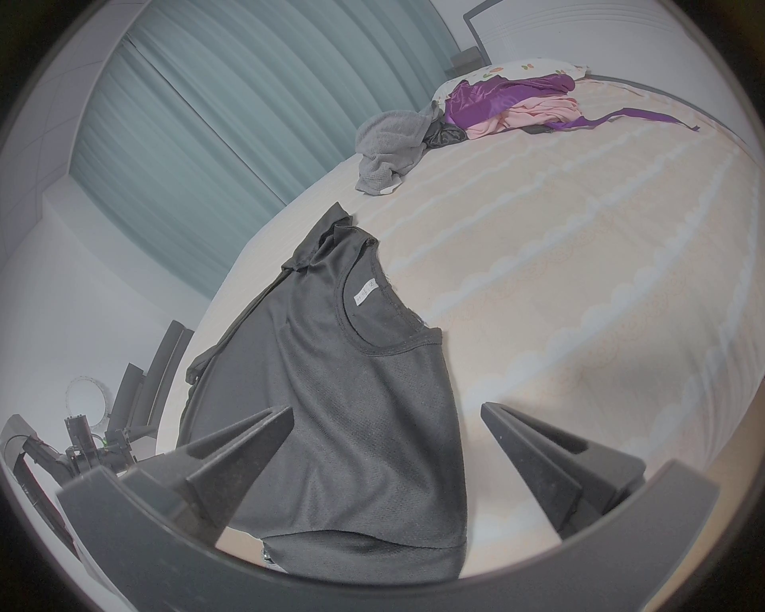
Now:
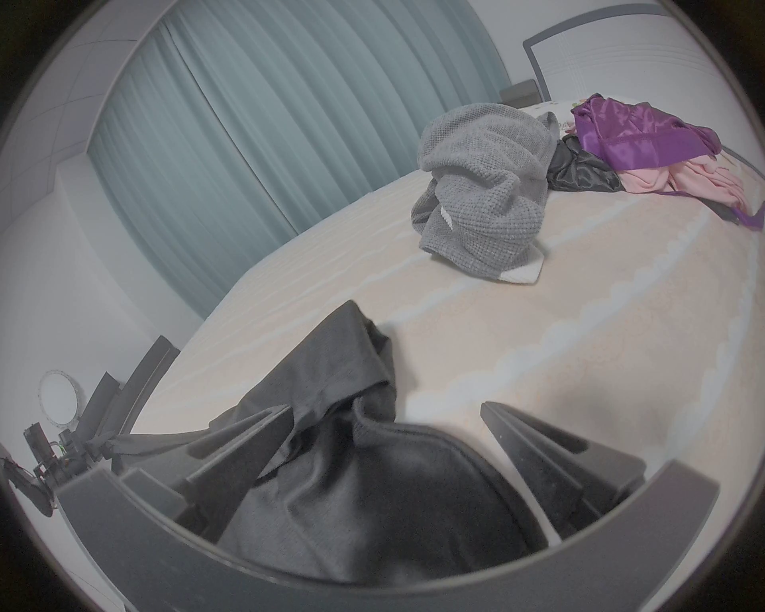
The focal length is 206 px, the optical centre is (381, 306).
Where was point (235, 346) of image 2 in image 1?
[268, 266]
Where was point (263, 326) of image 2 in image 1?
[285, 249]
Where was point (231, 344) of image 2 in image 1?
[264, 268]
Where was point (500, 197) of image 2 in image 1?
[373, 165]
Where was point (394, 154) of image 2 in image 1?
[359, 124]
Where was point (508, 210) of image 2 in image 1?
[377, 168]
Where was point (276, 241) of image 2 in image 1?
[267, 214]
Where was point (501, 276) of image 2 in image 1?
[380, 192]
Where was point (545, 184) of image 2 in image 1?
[421, 148]
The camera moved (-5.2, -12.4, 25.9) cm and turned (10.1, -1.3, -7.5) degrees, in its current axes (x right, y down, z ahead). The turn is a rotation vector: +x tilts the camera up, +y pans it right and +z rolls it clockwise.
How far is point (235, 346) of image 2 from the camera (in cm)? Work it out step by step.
Match in image 1: (268, 266)
Lens distortion: too large to triangulate
Depth ≈ 30.1 cm
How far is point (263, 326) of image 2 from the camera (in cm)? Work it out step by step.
Match in image 1: (285, 249)
Lens distortion: too large to triangulate
Depth ≈ 29.3 cm
